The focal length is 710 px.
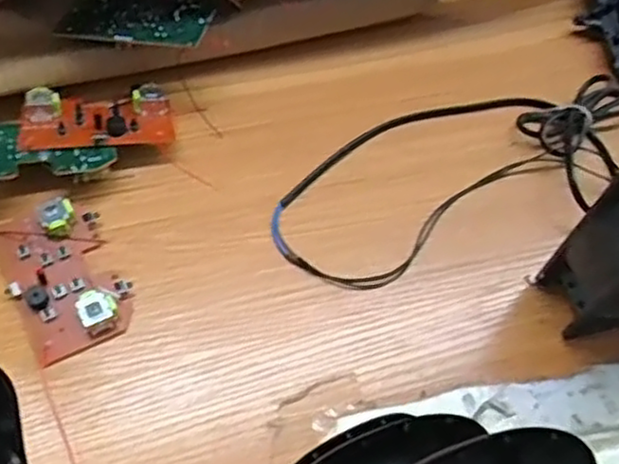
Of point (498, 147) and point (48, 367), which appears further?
point (498, 147)

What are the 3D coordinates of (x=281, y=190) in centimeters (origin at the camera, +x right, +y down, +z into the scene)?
(-1.8, -2.5, 43.3)

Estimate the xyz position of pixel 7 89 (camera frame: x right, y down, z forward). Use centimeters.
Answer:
(-18.4, -8.7, 42.3)

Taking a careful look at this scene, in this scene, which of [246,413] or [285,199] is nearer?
[246,413]

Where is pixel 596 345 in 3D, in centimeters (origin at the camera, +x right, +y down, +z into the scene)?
(16.1, 6.4, 40.4)

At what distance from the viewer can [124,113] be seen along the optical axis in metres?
0.445

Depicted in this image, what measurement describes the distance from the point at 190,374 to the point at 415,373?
0.399ft

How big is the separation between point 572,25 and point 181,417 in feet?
1.303

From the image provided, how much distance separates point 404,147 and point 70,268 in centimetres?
21.7

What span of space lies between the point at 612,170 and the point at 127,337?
32.1cm

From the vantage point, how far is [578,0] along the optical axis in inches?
21.08

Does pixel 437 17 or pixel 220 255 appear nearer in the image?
pixel 220 255

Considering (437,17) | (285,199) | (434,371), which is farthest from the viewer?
(437,17)

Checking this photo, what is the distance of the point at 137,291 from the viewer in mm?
393

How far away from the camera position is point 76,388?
362mm

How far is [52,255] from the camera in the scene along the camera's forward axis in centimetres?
39.1

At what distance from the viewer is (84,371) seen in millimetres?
367

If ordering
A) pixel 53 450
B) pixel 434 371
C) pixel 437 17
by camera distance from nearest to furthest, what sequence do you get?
1. pixel 53 450
2. pixel 434 371
3. pixel 437 17

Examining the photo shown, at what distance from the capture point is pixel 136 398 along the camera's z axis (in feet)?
1.197

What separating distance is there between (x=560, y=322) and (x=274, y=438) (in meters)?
0.176

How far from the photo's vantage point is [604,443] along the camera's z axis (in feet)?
1.227

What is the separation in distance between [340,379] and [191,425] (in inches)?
3.24

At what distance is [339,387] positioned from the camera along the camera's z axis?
377 millimetres
